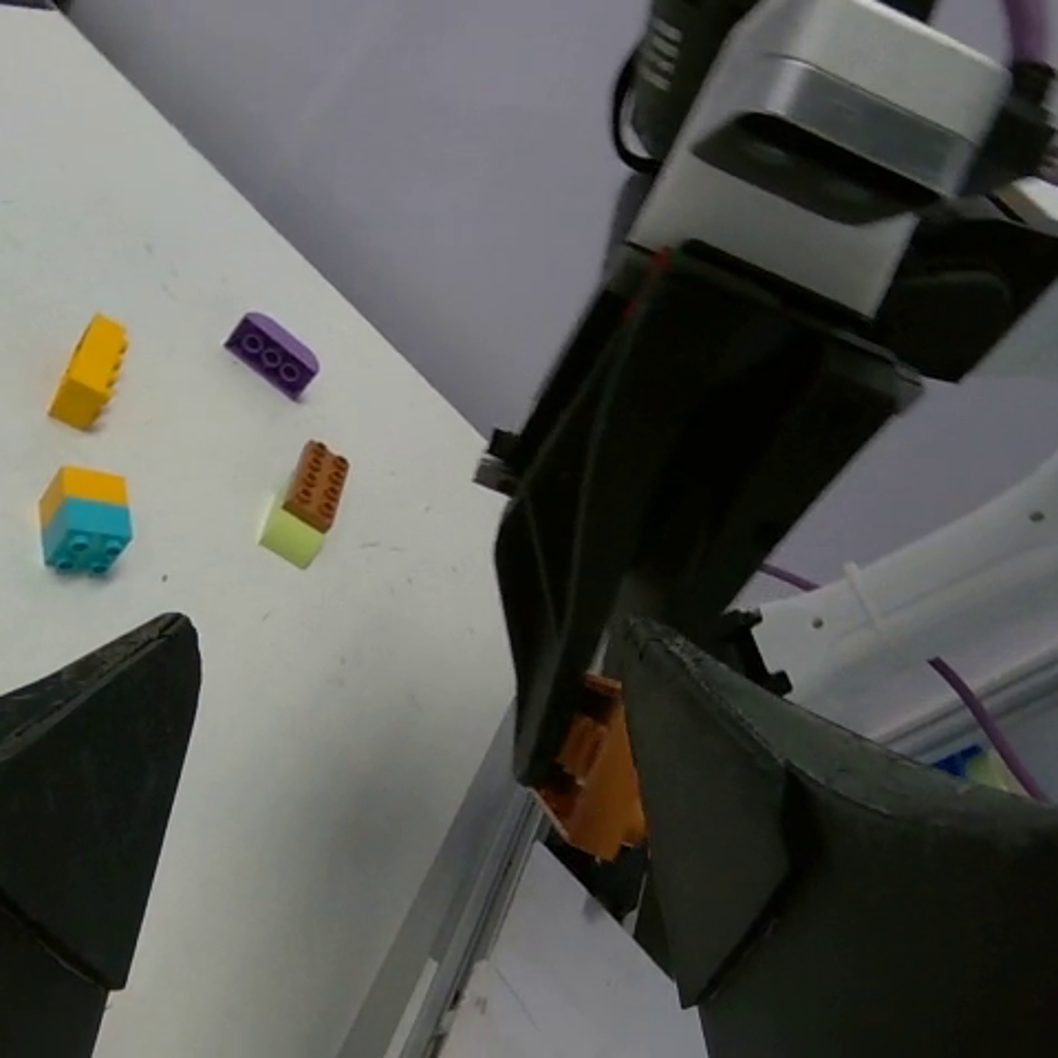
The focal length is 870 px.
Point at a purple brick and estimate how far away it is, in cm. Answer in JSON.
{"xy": [261, 342], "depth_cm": 60.6}
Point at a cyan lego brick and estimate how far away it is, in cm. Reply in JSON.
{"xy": [89, 534], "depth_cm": 40.6}
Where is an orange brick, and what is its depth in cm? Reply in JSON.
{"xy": [314, 494], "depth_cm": 53.0}
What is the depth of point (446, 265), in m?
0.787
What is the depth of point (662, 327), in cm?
18.9
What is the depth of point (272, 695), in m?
0.458
